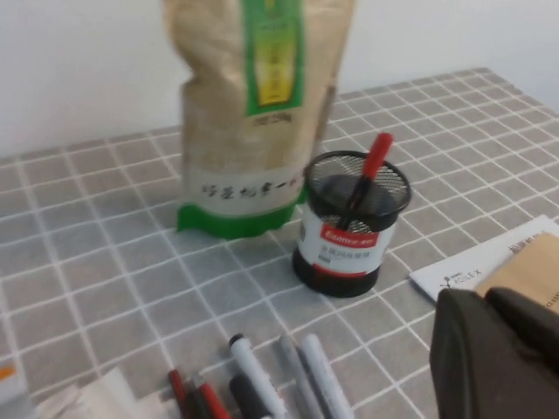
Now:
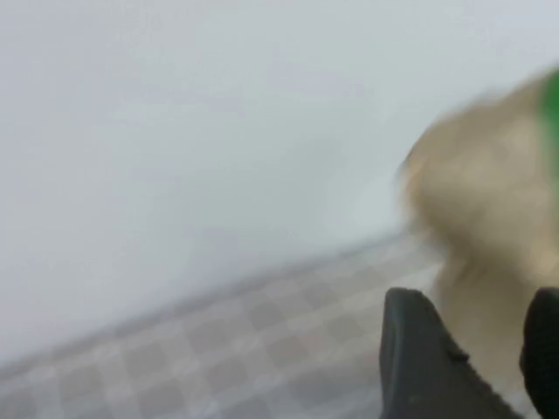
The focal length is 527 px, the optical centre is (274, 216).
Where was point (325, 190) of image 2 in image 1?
[138, 98]
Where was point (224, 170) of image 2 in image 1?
[62, 65]
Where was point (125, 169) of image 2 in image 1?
out of view
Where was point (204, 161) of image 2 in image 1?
[48, 54]
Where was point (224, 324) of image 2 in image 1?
[53, 174]
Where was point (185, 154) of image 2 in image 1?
[34, 46]
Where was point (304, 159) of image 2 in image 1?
[122, 70]
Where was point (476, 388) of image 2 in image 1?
on the gripper
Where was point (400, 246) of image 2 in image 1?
hidden
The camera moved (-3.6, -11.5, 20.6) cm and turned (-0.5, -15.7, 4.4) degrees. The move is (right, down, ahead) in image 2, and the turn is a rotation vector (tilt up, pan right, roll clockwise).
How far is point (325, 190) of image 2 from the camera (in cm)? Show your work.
Match in image 1: (138, 98)
Lens distortion: small
Without the rotation = (138, 98) rotated by (0.5, 15.7, -4.4) degrees = (277, 102)
Parallax in y = 102 − 190 = -88 px
Pixels from centre = 102 − 216 = -114 px
Depth = (focal length × move down − pixels from centre × move ahead) ÷ parallax = (527 × (-11.5) − (-114) × 20.6) ÷ (-88) = (-6060.5 − (-2348.4)) ÷ (-88) = -3712.1 ÷ (-88) = 42.2 cm
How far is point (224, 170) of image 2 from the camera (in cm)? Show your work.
Match in image 1: (62, 65)
Lens distortion: small
Without the rotation = (62, 65) rotated by (0.5, 15.7, -4.4) degrees = (206, 81)
Parallax in y = 81 − 170 = -89 px
Pixels from centre = 81 − 216 = -135 px
Depth = (focal length × move down − pixels from centre × move ahead) ÷ parallax = (527 × (-11.5) − (-135) × 20.6) ÷ (-89) = (-6060.5 − (-2781)) ÷ (-89) = -3279.5 ÷ (-89) = 36.8 cm
